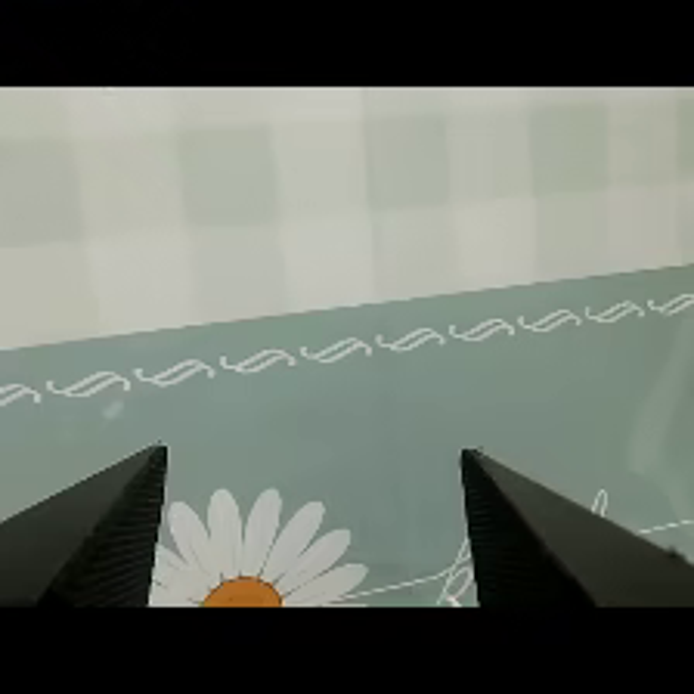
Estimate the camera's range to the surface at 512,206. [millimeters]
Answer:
343 mm
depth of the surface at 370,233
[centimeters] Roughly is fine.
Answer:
33 cm
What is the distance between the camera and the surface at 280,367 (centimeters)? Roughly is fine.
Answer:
32 cm
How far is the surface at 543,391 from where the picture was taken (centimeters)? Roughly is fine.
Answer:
36 cm
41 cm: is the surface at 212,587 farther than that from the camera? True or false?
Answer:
false
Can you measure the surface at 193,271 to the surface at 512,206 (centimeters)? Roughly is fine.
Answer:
15 cm
